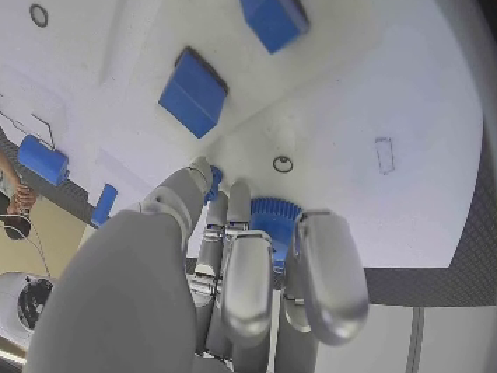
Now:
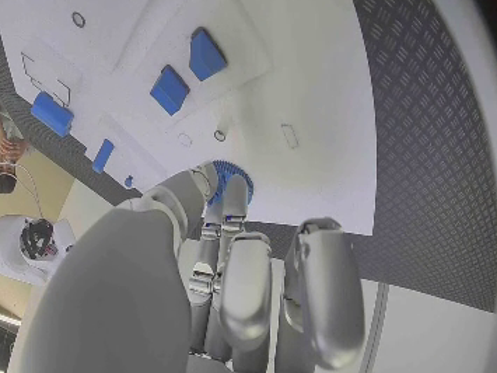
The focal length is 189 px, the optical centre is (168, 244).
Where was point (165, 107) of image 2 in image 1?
[188, 123]
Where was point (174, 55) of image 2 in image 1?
[199, 23]
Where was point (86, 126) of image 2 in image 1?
[80, 171]
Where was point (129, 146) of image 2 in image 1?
[137, 190]
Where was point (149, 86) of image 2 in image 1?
[156, 93]
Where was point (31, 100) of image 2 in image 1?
[19, 145]
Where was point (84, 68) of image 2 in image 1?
[63, 91]
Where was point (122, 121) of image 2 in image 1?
[124, 158]
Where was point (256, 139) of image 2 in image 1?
[333, 164]
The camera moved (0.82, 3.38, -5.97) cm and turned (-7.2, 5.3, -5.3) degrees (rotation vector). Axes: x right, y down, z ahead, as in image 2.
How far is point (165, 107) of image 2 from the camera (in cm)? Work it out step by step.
Same point in image 1: (188, 123)
Lens distortion: too large to triangulate
Depth ≈ 12.2 cm
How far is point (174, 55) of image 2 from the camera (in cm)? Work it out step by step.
Same point in image 1: (199, 23)
Lens distortion: too large to triangulate
Depth ≈ 10.1 cm
